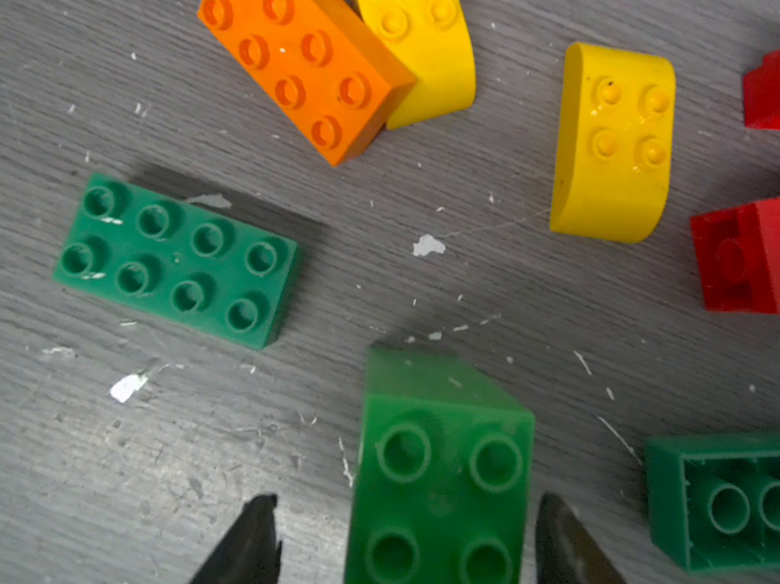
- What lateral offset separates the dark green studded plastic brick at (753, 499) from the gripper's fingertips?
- 10.1cm to the right
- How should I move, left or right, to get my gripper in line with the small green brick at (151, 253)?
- left
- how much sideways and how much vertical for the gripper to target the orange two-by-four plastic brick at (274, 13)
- 4.2cm to the left, 7.7cm up
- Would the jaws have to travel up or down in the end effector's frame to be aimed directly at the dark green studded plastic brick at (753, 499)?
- down
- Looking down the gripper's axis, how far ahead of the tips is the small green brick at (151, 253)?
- 6.4cm
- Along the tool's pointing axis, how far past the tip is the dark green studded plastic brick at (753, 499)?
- 3.8cm
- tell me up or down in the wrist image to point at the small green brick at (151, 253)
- up
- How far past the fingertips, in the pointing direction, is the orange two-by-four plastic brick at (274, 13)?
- 9.3cm
